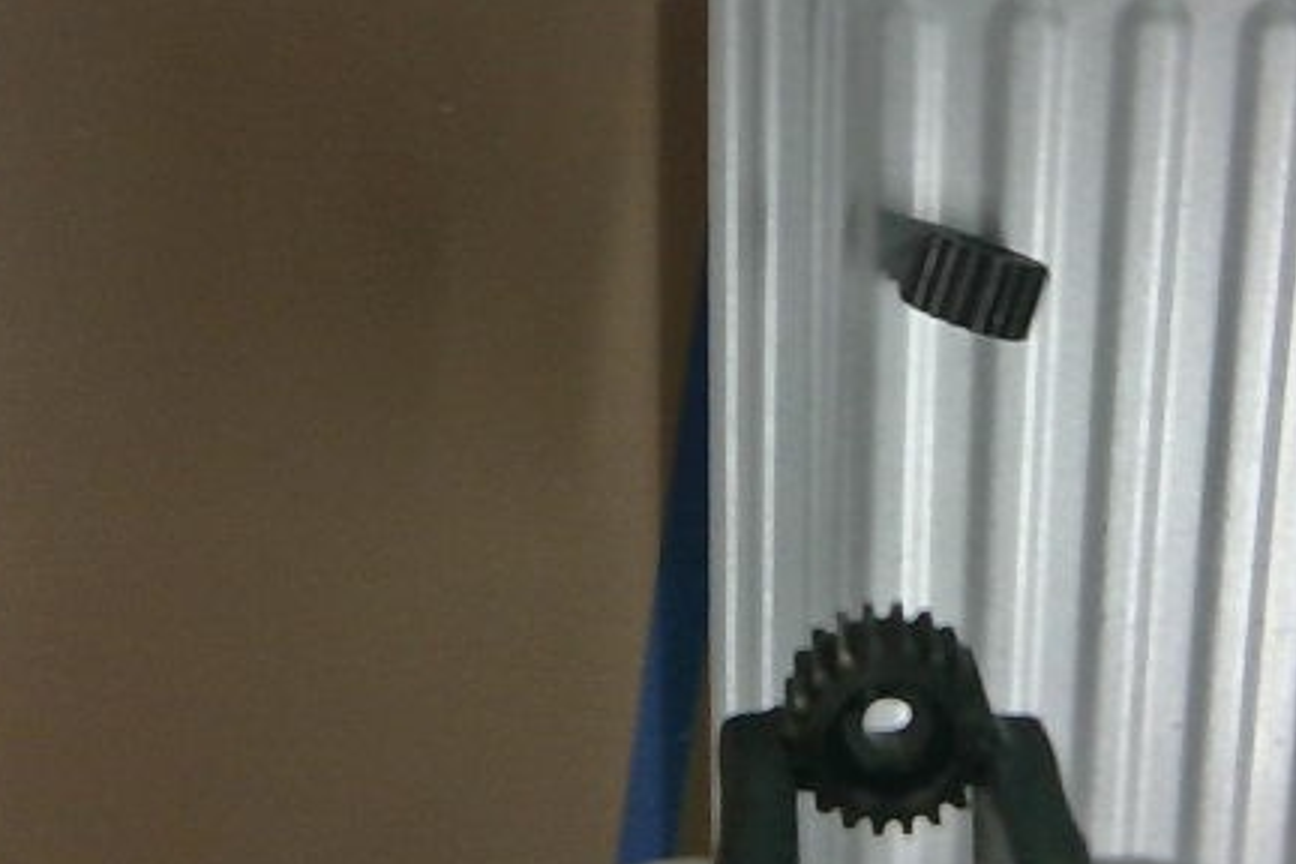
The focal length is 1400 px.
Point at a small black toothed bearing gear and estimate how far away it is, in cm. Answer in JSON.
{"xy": [883, 721], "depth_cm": 15.2}
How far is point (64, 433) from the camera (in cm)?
22.7
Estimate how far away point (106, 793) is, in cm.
24.0
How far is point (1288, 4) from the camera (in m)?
0.221
